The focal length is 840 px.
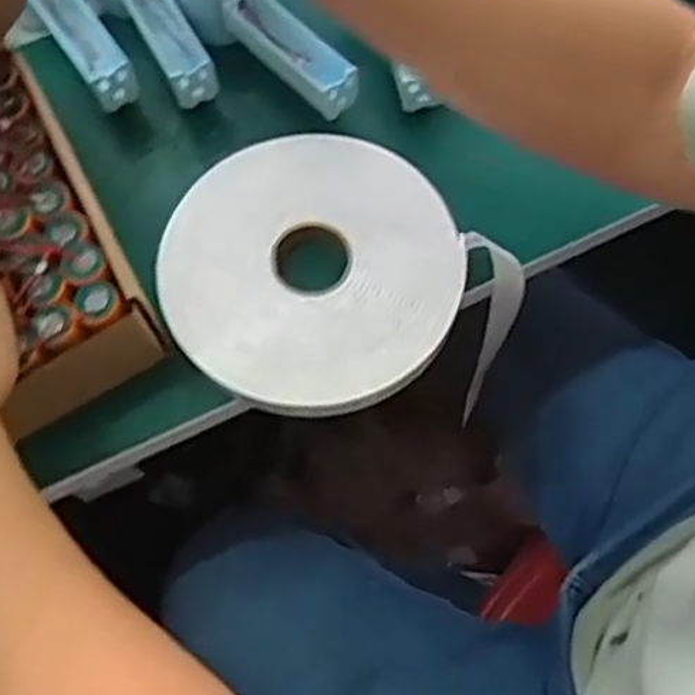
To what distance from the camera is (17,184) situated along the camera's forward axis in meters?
0.431

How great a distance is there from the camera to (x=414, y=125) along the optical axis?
20.96 inches

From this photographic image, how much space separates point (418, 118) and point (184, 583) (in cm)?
34.2

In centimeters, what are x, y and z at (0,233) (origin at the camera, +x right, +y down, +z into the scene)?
(-17.6, -5.9, 42.1)

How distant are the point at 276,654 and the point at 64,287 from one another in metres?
0.278

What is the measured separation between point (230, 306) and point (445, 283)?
119 millimetres

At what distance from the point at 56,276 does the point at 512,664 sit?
382 mm

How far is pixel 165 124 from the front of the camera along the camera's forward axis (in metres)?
0.540

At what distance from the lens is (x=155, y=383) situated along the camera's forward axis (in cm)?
45.5

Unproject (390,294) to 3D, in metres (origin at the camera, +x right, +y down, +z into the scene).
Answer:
(0.023, -0.031, 0.460)

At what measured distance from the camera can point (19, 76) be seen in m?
0.449

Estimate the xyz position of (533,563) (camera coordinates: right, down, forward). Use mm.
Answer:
(169, 194, 781)

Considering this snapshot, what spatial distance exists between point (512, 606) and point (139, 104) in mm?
525

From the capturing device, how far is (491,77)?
383 millimetres

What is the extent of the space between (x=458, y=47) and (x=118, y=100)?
23.4 cm

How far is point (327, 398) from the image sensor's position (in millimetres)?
441

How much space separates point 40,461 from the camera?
0.434 meters

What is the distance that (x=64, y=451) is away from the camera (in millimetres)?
438
